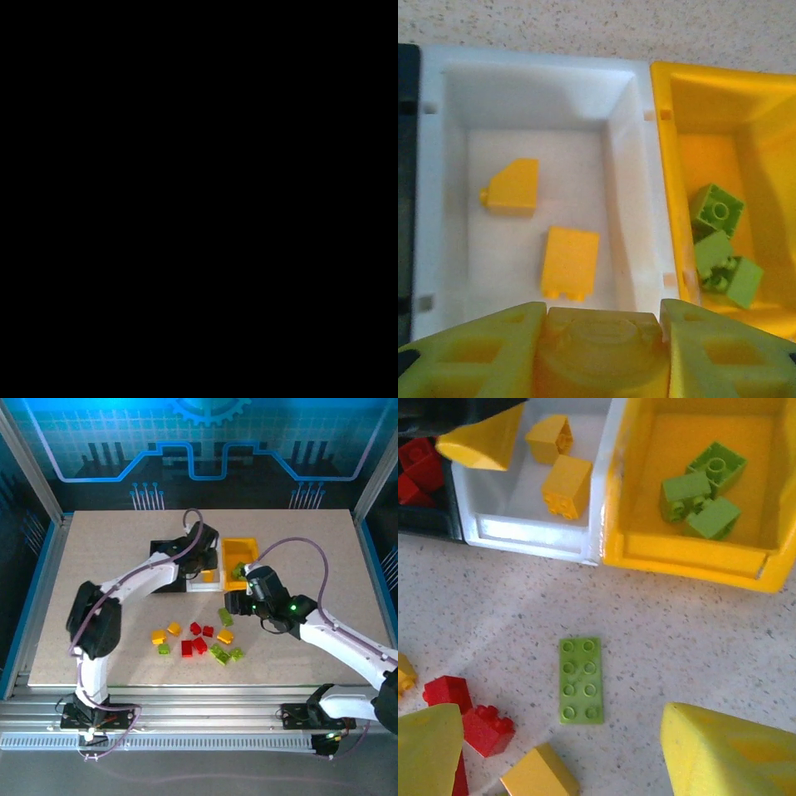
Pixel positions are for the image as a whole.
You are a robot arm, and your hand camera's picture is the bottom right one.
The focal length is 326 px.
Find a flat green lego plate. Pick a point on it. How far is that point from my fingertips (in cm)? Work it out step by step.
Where the fingertips would meet: pixel (560, 720), depth ≈ 9.3 cm
Flat green lego plate: pixel (581, 680), depth ≈ 24.1 cm
Forward = object depth − fingertip depth = 24.1 − 9.3 = 14.8 cm
Right of the fingertips ≈ 1.8 cm
Down from the fingertips ≈ 2.5 cm
Straight-line distance = √(forward² + right² + down²) = √(14.8² + 1.8² + 2.5²) = 15.1 cm
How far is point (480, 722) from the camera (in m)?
0.23
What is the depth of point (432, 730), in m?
0.07
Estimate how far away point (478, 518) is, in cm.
26.7
